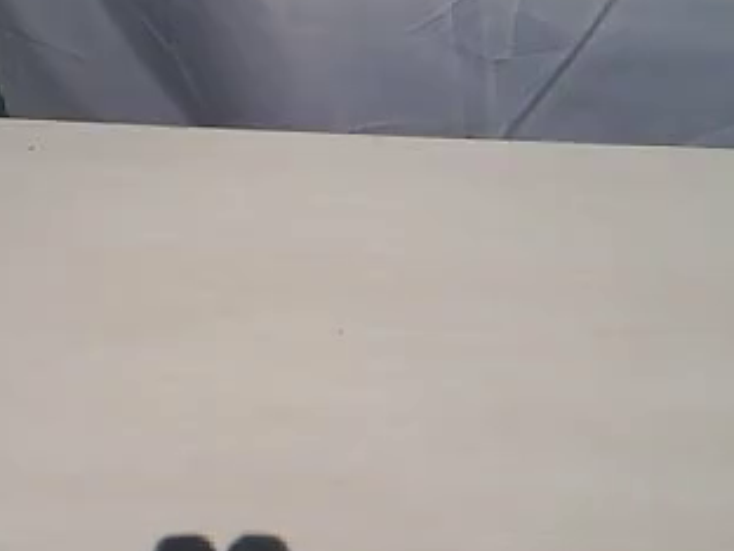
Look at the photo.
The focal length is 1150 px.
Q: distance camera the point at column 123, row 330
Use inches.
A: about 18.5 inches
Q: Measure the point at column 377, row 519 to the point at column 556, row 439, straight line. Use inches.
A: about 3.3 inches
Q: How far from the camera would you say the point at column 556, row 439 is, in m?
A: about 0.438 meters
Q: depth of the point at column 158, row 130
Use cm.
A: about 65.2 centimeters
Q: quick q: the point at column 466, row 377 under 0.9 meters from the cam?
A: yes
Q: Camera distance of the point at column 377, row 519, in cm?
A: about 39.0 centimeters
